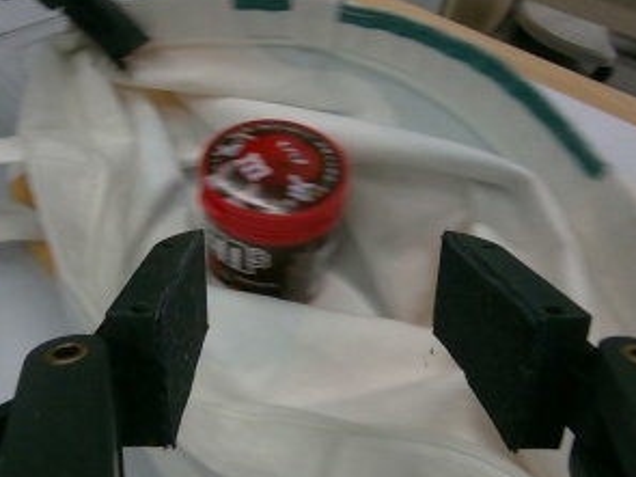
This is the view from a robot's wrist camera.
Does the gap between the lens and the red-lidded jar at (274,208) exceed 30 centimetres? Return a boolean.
false
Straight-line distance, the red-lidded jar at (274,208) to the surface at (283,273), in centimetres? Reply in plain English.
The distance of the red-lidded jar at (274,208) from the surface at (283,273) is about 3.6 centimetres.
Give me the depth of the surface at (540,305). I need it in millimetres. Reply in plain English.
The camera is separated from the surface at (540,305) by 74 millimetres.
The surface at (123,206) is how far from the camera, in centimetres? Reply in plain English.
In this image, the depth of the surface at (123,206) is roughly 22.5 centimetres.
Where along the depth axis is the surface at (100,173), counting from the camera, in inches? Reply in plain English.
The surface at (100,173) lies at roughly 8.8 inches from the camera.
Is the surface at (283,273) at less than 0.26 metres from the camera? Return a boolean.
true
